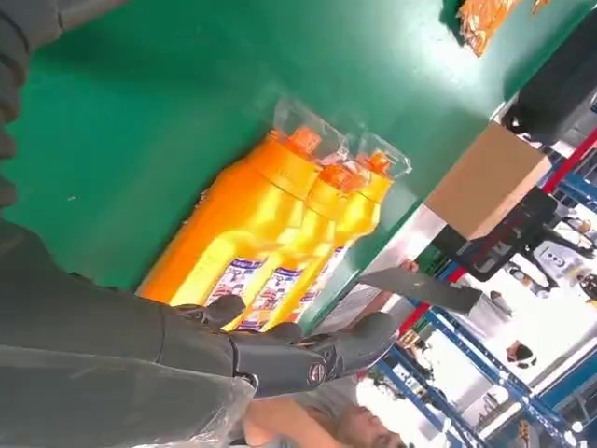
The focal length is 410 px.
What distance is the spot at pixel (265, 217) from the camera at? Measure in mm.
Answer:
283 millimetres
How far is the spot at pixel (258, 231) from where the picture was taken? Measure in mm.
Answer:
285 millimetres
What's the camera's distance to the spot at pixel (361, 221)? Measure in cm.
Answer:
42 centimetres
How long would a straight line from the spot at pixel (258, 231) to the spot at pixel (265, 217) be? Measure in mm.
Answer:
12 millimetres
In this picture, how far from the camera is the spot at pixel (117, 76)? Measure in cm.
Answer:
19 centimetres
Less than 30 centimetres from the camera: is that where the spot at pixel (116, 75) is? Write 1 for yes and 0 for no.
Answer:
1
